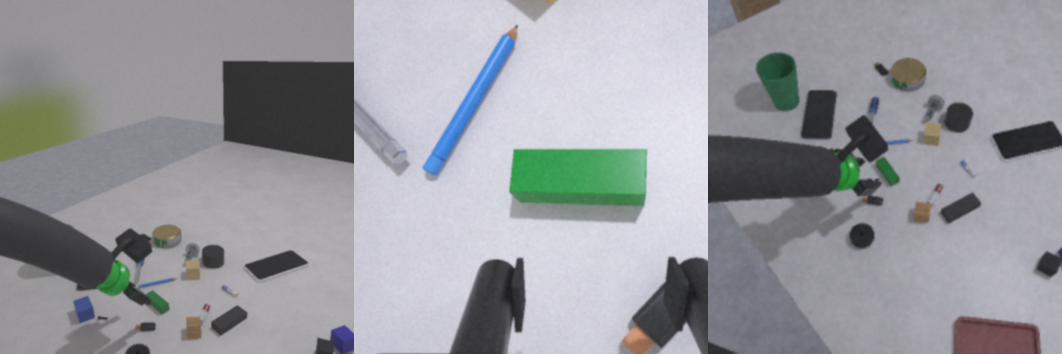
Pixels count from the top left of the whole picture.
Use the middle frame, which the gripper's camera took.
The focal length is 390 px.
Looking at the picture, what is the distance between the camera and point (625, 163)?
0.17 meters

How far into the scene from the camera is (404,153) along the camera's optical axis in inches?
8.32

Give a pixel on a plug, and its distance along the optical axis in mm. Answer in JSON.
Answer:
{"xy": [650, 325], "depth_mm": 155}

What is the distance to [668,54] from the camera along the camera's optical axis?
0.666 feet

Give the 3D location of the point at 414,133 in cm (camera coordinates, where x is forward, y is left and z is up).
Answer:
(22.6, 6.6, 2.5)

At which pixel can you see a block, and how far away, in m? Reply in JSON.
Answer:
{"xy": [579, 176], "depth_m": 0.173}

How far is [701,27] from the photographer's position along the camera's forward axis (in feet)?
0.67

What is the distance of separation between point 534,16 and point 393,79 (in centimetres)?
9.2

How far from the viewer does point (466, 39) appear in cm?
23.7

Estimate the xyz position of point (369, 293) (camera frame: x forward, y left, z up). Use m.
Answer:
(0.202, 0.084, -0.061)

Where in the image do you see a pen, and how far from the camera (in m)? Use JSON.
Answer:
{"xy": [470, 103], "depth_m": 0.214}

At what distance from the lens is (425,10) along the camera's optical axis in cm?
25.2

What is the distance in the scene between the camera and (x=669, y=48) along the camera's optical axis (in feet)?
0.67

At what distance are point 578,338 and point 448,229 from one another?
0.280ft

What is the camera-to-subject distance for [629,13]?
21.6 cm
